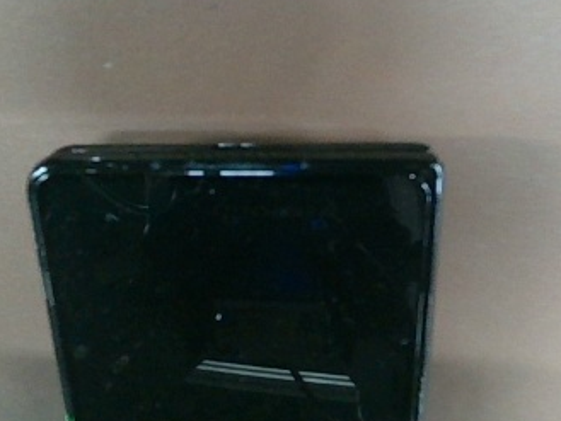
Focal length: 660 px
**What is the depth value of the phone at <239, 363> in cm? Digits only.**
12.7

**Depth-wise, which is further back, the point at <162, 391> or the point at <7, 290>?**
point at <7, 290>

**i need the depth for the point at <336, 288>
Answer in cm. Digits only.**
12.0

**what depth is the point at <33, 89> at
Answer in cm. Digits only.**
13.7

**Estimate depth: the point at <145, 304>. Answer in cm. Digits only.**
12.5

